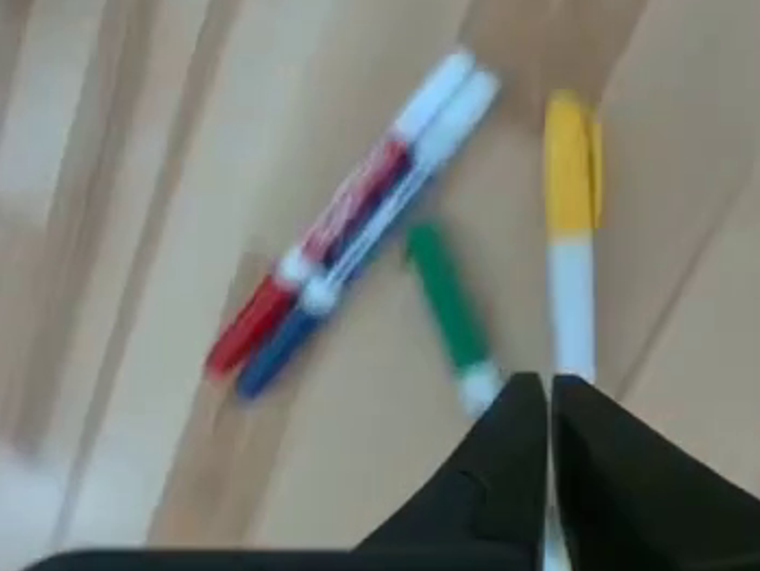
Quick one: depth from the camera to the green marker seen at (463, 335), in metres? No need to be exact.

It's 0.21 m away.

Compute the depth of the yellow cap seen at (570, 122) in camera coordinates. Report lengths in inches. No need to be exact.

About 7 in.

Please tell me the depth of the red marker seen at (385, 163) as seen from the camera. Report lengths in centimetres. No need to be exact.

It's about 21 cm away.

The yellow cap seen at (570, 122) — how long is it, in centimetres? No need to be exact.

It's 4 cm long.

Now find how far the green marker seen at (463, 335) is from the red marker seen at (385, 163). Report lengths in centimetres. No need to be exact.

They're about 5 cm apart.

